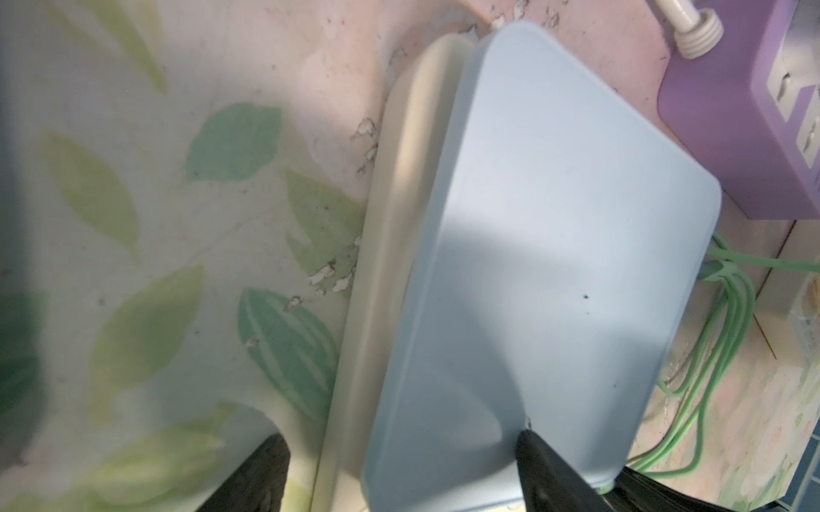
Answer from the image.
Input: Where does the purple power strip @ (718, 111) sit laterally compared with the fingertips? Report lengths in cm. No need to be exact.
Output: Right by 14 centimetres
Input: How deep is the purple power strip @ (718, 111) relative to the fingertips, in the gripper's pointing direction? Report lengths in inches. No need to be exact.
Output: 3 inches
